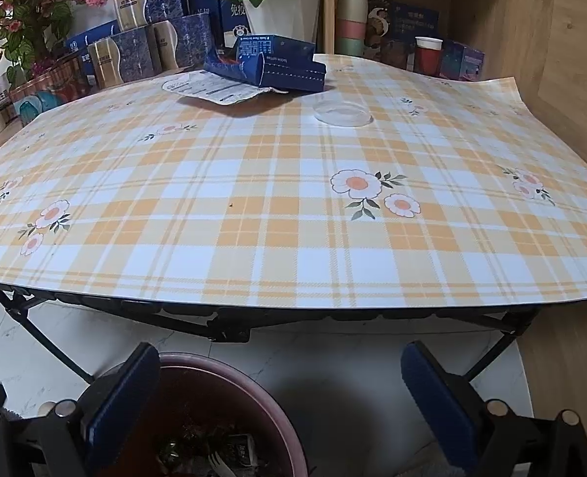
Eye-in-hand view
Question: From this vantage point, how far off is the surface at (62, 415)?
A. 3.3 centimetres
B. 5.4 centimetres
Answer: B.

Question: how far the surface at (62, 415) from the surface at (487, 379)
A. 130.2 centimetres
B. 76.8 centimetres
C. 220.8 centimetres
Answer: B.

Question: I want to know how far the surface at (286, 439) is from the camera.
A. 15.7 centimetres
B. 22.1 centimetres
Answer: B.

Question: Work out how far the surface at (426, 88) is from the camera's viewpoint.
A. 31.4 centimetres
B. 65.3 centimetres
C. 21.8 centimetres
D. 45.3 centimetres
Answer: D.

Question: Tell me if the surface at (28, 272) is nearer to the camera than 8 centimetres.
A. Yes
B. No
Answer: B.

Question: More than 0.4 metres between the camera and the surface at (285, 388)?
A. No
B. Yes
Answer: B.

